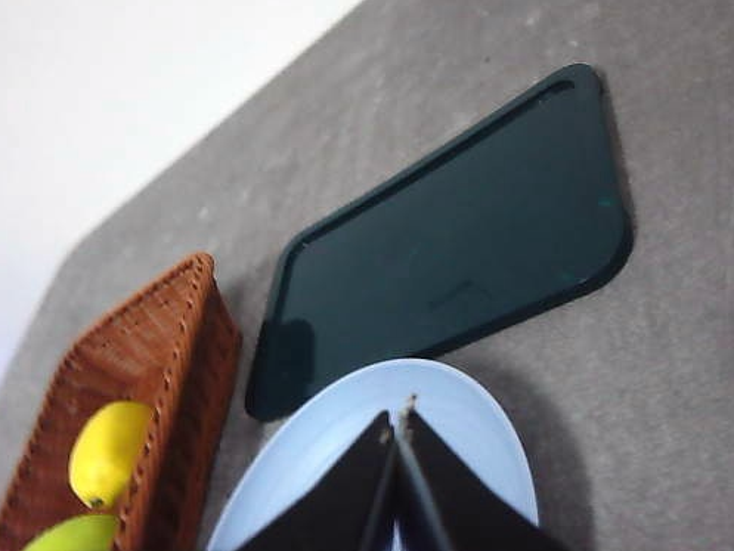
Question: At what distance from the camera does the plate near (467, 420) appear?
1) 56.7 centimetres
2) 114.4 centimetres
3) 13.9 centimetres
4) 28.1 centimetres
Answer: 4

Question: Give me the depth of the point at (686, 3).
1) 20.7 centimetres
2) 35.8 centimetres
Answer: 2

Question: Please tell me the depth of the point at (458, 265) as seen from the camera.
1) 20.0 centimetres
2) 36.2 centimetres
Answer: 2

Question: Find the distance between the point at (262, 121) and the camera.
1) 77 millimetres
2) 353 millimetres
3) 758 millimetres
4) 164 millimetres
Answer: 3

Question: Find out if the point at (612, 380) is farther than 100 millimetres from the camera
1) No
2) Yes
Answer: 2

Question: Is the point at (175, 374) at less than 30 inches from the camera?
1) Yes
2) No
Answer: 1

